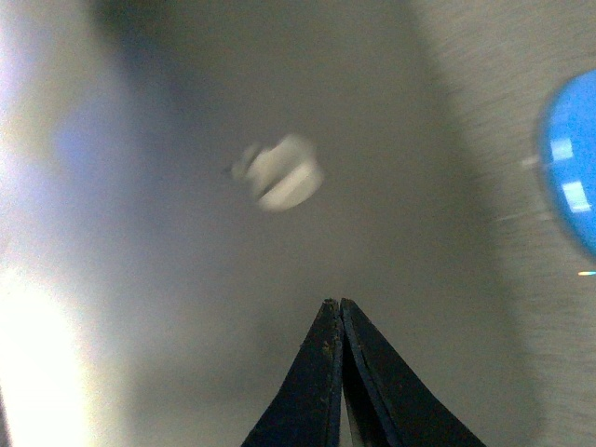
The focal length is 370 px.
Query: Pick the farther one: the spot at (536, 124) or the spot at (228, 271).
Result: The spot at (536, 124), I'd say.
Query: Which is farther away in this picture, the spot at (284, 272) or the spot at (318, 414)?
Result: The spot at (284, 272), by depth.
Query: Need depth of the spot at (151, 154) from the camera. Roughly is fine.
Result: The spot at (151, 154) sits about 130 millimetres away.
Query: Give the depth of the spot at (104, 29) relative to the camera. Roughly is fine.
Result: Approximately 132 millimetres.
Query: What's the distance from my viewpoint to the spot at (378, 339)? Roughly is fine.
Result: I'd estimate 81 millimetres.
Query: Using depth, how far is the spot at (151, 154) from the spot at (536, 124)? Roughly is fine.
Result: approx 204 millimetres
